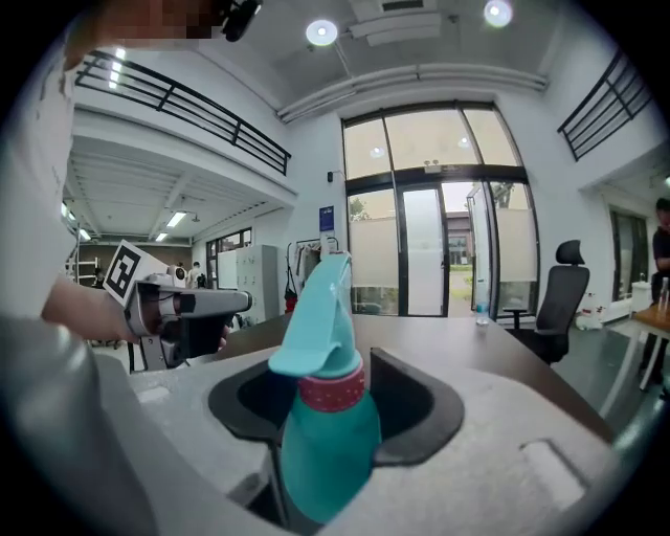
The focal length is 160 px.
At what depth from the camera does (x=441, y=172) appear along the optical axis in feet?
6.965

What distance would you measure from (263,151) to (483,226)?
4.149m

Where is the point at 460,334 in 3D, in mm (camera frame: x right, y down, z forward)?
(516, 271, 542)

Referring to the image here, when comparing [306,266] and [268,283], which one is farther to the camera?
[268,283]

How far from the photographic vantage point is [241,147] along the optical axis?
1958 mm

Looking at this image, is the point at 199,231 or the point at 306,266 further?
the point at 199,231

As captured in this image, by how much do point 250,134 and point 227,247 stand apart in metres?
3.397

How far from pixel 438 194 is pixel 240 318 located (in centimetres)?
436.5

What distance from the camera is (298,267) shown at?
2.471 meters

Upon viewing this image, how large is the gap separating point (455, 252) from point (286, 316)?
2855 mm

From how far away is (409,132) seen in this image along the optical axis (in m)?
2.328

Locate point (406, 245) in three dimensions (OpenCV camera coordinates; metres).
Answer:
(1.169, -0.413, 2.524)

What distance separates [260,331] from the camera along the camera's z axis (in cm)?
69.2

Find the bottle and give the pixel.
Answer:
(322, 424)

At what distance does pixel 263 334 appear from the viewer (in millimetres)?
658

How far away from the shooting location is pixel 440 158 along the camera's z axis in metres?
2.174

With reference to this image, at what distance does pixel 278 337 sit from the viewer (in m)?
0.635

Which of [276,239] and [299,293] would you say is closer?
[299,293]
